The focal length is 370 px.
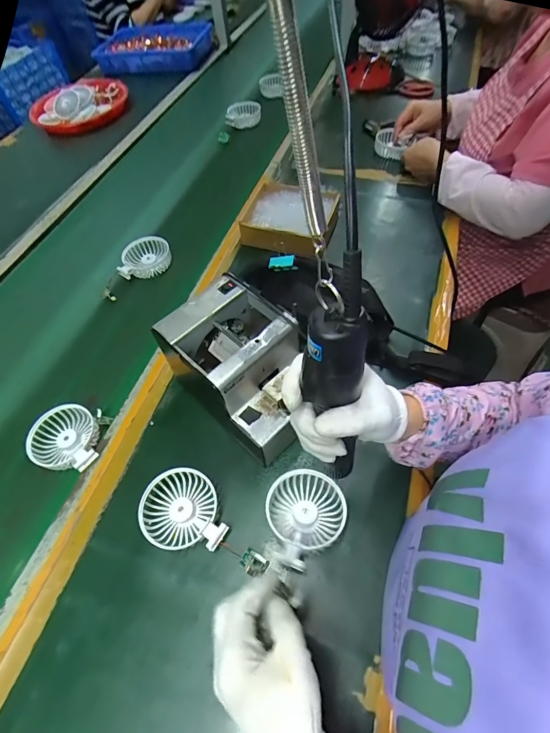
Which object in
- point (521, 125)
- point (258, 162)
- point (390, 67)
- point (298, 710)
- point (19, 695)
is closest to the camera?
point (298, 710)

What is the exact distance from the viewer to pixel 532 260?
765mm

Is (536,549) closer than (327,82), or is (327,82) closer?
(536,549)

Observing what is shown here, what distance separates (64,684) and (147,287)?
557 mm

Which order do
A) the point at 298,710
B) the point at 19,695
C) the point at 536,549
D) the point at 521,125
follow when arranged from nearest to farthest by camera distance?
the point at 536,549 < the point at 298,710 < the point at 19,695 < the point at 521,125

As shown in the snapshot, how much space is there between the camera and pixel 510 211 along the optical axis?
0.608m

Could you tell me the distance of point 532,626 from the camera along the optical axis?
0.204 meters

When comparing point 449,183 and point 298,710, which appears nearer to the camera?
point 298,710

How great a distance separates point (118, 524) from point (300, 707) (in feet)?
0.938

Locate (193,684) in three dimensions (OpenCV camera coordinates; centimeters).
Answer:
(-8.1, 31.6, 36.7)

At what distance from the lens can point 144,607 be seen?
1.332 ft

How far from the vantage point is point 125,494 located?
1.537 ft

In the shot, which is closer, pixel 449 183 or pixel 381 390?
pixel 381 390

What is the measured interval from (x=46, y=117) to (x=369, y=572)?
1208 millimetres

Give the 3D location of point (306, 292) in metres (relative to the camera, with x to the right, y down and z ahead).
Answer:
(0.049, -0.117, 0.585)

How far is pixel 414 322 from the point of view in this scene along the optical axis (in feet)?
2.054

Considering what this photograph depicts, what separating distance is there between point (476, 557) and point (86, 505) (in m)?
0.432

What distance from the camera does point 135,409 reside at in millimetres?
530

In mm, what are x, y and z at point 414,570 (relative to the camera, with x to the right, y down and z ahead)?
(106, 154, 279)

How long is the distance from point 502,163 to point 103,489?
0.811 m

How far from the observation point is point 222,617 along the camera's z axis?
0.987ft

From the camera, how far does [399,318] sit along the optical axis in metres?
0.629

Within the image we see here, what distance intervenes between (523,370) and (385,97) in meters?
0.845
